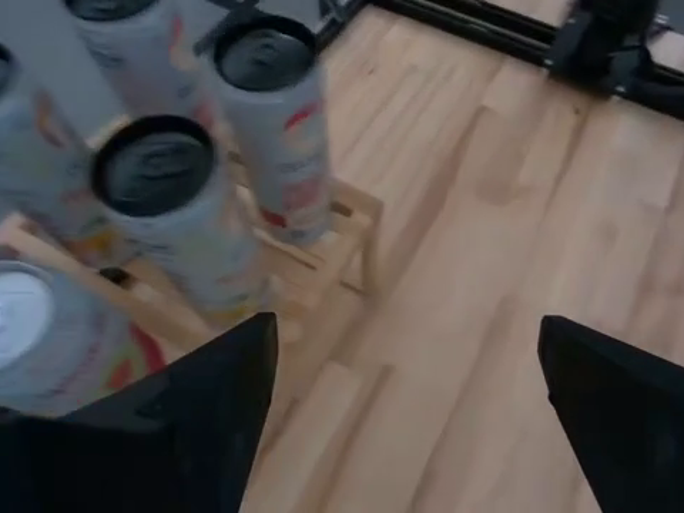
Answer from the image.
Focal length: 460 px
What do the fingertips have to move, sideways, up/down and forward/back, to reach the cans located at (x=181, y=214)? Reply in plain English. 9.2 centimeters to the left, 0.8 centimeters up and 9.1 centimeters forward, relative to the hand.
